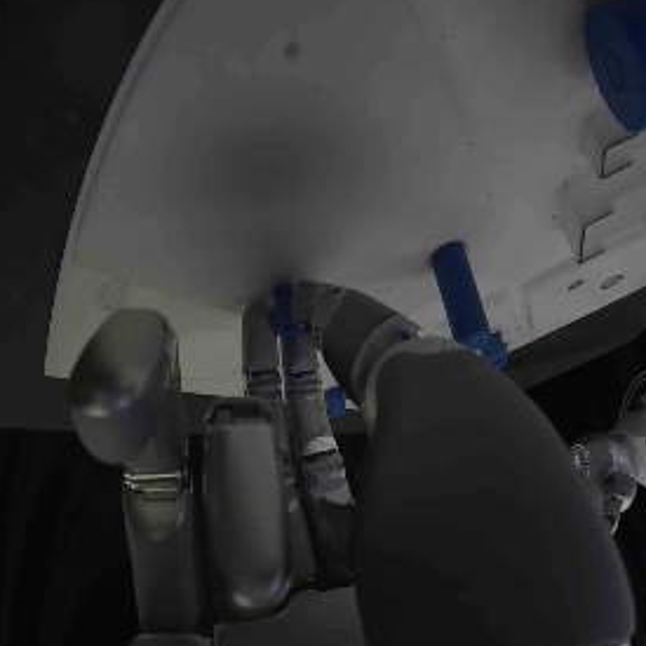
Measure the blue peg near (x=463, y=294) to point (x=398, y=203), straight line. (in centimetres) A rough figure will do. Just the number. 4
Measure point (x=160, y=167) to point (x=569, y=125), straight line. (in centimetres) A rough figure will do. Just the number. 14
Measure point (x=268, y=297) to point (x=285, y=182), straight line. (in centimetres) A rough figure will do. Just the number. 5
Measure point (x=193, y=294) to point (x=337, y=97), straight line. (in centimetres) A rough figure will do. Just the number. 8
